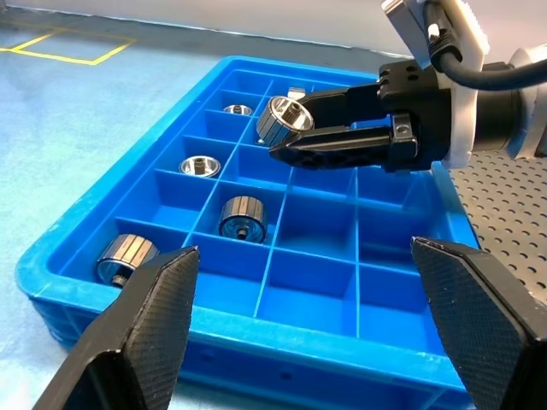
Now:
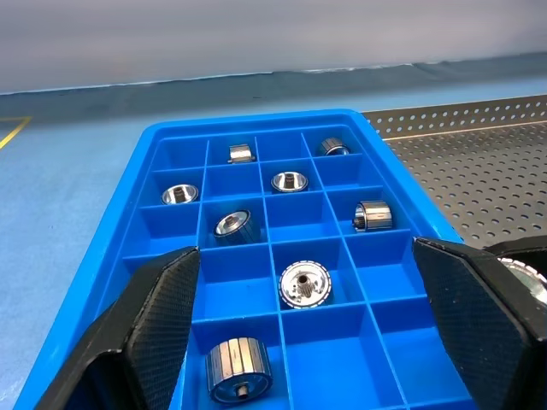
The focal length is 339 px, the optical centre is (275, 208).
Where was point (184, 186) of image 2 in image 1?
[242, 106]
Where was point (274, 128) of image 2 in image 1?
[332, 81]
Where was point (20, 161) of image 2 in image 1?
[121, 67]
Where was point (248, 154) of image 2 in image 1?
[302, 95]
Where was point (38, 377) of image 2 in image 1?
[114, 171]
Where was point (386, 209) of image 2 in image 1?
hidden
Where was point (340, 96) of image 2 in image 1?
hidden
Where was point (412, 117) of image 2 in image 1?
hidden
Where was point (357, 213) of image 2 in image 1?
hidden
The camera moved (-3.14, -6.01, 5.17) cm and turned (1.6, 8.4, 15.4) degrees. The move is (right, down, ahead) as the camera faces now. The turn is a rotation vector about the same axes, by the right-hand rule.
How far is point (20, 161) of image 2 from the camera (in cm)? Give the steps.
Same point in image 1: (121, 67)
Lens distortion: small
With the camera's turn undone = (121, 67) rotated by (-1.6, -8.4, -15.4) degrees = (24, 122)
Shift in y = 122 - 161 = -39 px
Pixels from centre = 122 - 208 = -86 px
Depth = (focal length · move down - pixels from centre · move ahead) / shift = (339 · (-6.01) - (-86) · 5.17) / (-39) = (-2037.39 - (-444.62)) / (-39) = -1592.77 / (-39) = 40.8 cm
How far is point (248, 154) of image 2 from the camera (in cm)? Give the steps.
Same point in image 1: (302, 95)
Lens distortion: small
With the camera's turn undone = (302, 95) rotated by (-1.6, -8.4, -15.4) degrees = (223, 108)
Shift in y = 108 - 154 = -46 px
Pixels from centre = 108 - 208 = -100 px
Depth = (focal length · move down - pixels from centre · move ahead) / shift = (339 · (-6.01) - (-100) · 5.17) / (-46) = (-2037.39 - (-517)) / (-46) = -1520.39 / (-46) = 33.1 cm
